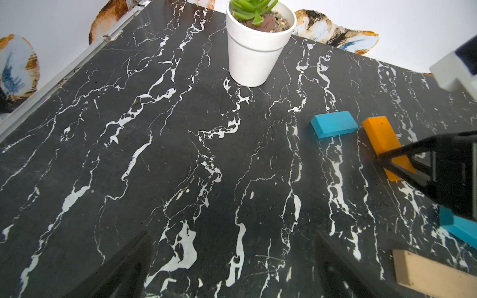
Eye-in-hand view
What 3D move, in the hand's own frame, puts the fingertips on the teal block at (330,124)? right by 13.9 cm, then up by 0.4 cm, then forward by 16.3 cm
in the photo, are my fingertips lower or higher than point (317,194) lower
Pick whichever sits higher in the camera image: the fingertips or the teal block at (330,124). the teal block at (330,124)
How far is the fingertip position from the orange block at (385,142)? around 23.8 cm
